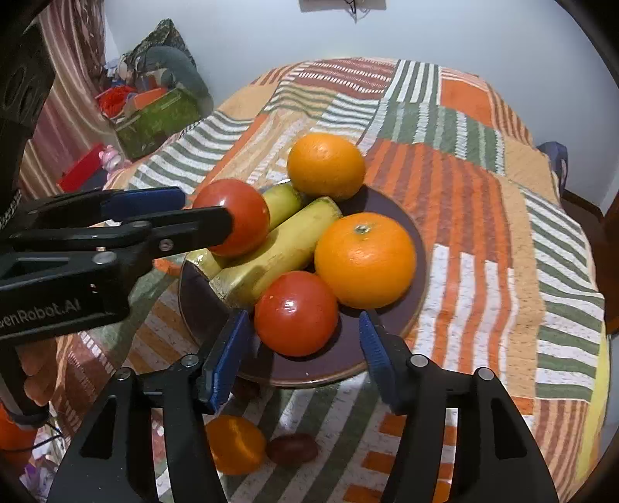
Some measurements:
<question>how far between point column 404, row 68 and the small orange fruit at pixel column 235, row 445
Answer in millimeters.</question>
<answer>Roughly 650 mm.</answer>
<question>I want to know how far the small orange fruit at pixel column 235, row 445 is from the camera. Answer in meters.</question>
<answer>That's 0.090 m.</answer>
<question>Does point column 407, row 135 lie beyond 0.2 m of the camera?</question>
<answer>yes</answer>
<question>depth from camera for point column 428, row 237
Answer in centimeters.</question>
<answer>Roughly 17.4 cm from the viewpoint.</answer>
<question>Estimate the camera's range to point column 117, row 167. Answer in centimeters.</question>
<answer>Roughly 67.3 cm from the viewpoint.</answer>
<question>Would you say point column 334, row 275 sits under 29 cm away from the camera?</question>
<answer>yes</answer>
